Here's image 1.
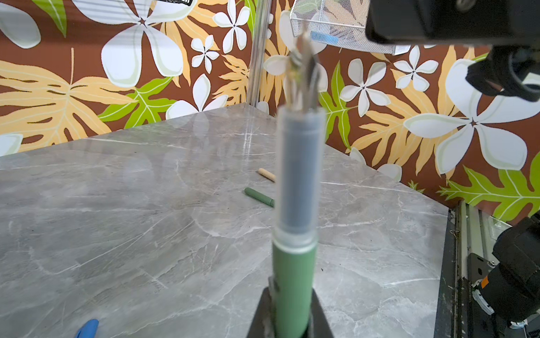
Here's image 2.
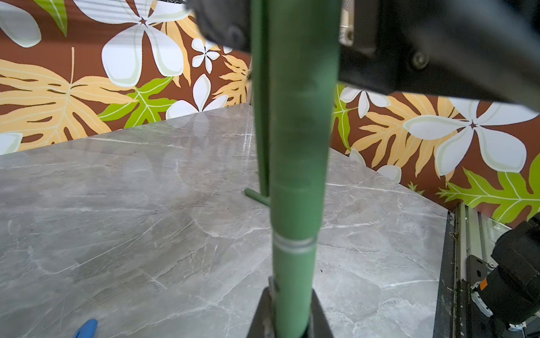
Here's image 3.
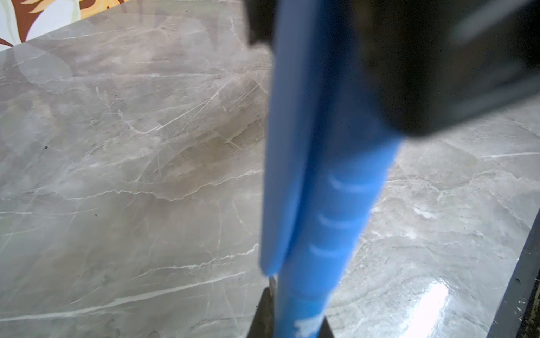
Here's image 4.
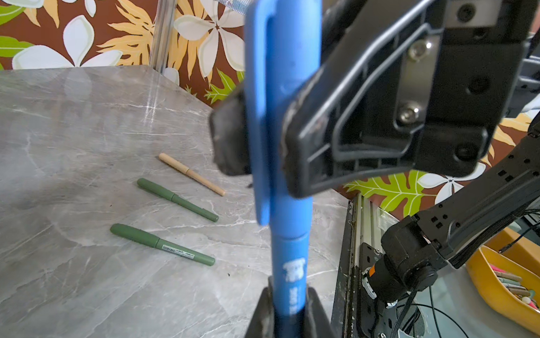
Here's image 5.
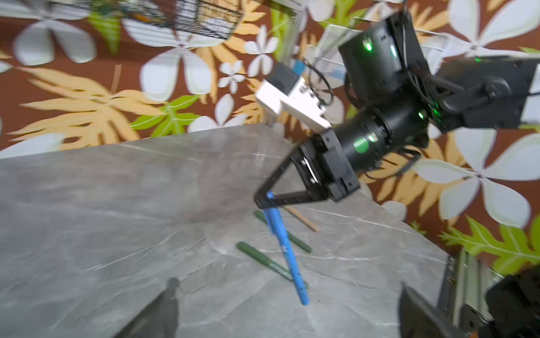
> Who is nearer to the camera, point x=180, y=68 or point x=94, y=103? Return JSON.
{"estimate": "point x=94, y=103"}
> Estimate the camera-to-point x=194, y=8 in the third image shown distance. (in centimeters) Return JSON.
{"estimate_cm": 46.2}
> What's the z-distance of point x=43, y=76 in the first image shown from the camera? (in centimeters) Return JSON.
{"estimate_cm": 44.9}
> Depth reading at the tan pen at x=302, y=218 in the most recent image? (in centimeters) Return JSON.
{"estimate_cm": 52.7}
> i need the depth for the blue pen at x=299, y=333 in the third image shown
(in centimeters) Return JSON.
{"estimate_cm": 6.0}
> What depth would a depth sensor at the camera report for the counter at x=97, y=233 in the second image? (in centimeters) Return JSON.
{"estimate_cm": 35.7}
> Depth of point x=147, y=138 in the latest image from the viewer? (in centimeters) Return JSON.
{"estimate_cm": 62.8}
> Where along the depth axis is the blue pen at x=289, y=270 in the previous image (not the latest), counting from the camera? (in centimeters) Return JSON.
{"estimate_cm": 7.0}
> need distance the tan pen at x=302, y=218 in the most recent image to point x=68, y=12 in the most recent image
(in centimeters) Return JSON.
{"estimate_cm": 54.7}
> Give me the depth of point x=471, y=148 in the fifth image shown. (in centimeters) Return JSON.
{"estimate_cm": 53.4}
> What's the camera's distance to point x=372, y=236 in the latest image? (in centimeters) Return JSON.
{"estimate_cm": 55.2}
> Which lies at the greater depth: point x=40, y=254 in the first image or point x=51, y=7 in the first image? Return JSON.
{"estimate": "point x=51, y=7 in the first image"}
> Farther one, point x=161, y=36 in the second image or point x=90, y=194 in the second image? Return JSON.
{"estimate": "point x=161, y=36 in the second image"}
